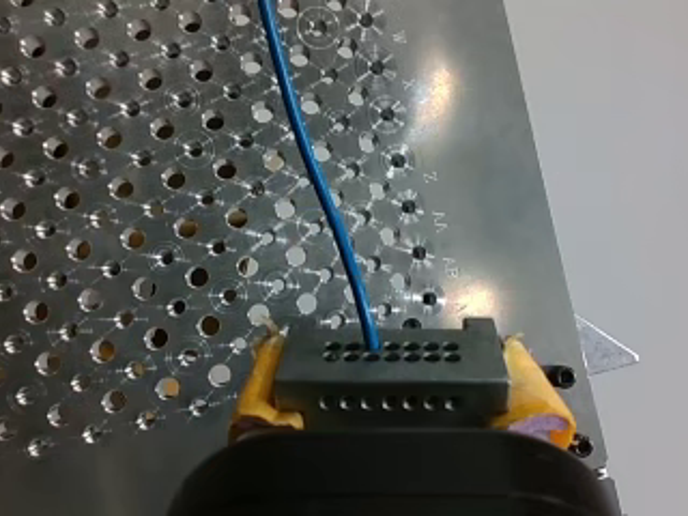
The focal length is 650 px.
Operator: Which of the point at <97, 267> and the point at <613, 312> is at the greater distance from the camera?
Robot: The point at <613, 312>.
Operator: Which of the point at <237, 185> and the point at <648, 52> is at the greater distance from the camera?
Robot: The point at <648, 52>.
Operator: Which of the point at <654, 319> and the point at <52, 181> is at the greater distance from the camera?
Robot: The point at <654, 319>.
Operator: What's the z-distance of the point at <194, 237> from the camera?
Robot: 261 millimetres.
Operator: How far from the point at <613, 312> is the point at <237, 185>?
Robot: 181 millimetres.
